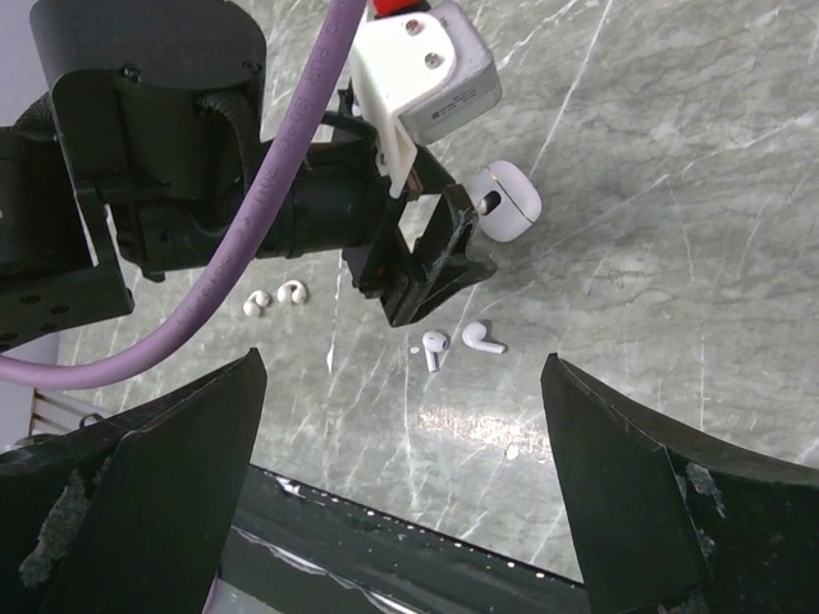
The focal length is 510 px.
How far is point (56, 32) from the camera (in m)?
0.145
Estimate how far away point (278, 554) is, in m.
0.457
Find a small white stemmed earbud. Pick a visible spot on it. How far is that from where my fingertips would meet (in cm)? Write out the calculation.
Where the fingertips would meet: pixel (400, 366), depth ≈ 14.9 cm
Small white stemmed earbud: pixel (474, 335), depth ≈ 36.1 cm
Ahead = object depth − fingertip depth = 36.1 − 14.9 = 21.2 cm
Right of the fingertips ≈ 4.5 cm
Down from the fingertips ≈ 0.4 cm
Total distance = √(ahead² + right² + down²) = √(21.2² + 4.5² + 0.4²) = 21.7 cm
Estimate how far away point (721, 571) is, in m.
0.062
